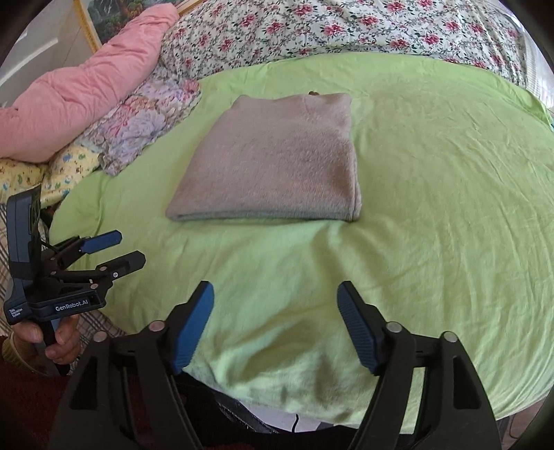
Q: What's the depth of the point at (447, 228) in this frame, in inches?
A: around 5.4 in
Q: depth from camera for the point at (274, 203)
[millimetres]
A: around 203 mm
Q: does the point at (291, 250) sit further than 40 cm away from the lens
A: no
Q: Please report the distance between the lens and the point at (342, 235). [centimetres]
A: around 18.7 cm
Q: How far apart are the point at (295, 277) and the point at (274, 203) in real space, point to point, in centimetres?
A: around 7.3 cm
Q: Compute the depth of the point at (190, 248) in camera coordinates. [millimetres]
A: around 228 mm
